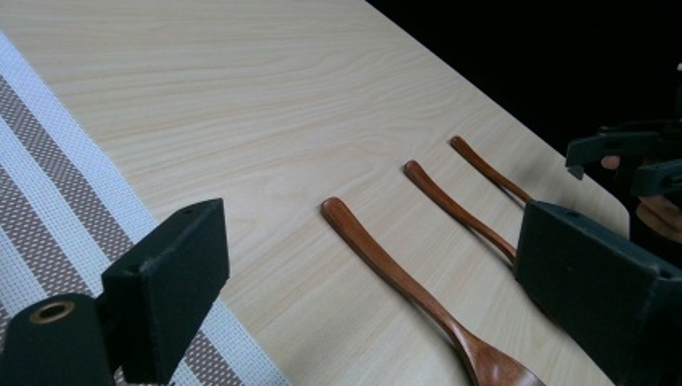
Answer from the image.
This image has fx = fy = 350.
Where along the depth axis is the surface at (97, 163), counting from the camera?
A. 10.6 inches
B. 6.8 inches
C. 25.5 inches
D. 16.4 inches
B
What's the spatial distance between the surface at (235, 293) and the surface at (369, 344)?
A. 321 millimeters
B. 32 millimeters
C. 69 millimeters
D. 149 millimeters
C
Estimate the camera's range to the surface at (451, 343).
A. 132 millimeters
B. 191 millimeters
B
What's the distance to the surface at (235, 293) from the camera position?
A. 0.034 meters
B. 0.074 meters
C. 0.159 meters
C
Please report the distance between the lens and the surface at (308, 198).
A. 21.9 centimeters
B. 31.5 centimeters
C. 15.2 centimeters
A
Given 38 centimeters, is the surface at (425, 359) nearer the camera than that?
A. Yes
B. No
A
